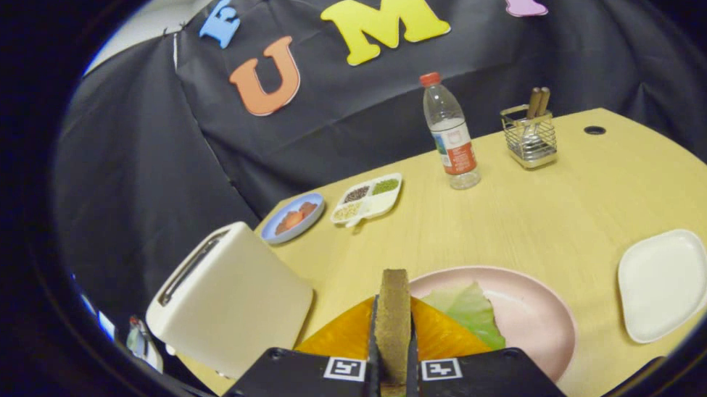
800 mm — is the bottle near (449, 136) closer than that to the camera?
Yes.
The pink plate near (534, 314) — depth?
133 mm.
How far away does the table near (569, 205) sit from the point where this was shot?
217 mm.
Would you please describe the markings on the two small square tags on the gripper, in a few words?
Black-and-white blocky patterns
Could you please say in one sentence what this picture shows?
A gripper with orange fingers holds a brown, bread-like piece above a light wooden table set with food, dishes and kitchen items, in front of a black cloth with colourful letters on it.
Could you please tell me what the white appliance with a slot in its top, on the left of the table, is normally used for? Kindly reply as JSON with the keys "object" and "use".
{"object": "toaster", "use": "toasting slices of bread"}
